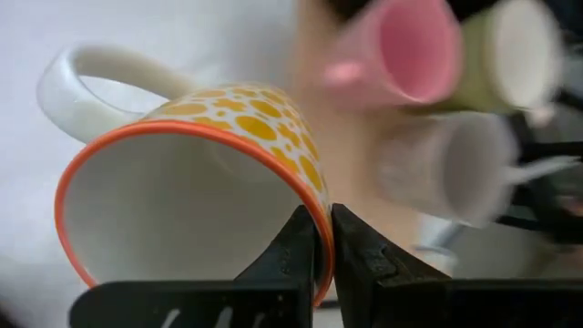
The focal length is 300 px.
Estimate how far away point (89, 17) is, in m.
0.342
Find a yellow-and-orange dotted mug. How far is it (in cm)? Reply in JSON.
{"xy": [189, 179], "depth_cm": 15.6}
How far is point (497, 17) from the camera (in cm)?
23.4
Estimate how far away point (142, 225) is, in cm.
12.9
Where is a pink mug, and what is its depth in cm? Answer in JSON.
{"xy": [393, 65], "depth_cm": 29.6}
